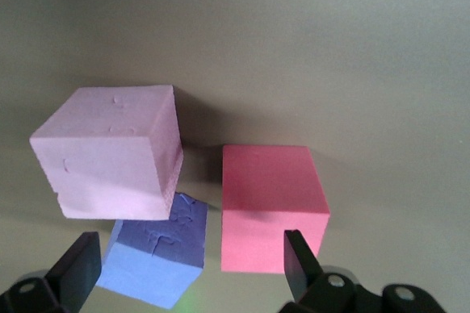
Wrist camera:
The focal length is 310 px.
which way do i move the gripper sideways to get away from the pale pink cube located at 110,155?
right
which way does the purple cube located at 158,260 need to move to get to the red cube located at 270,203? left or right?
right
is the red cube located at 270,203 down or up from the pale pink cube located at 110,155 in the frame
down
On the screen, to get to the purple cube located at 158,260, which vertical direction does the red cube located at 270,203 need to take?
down
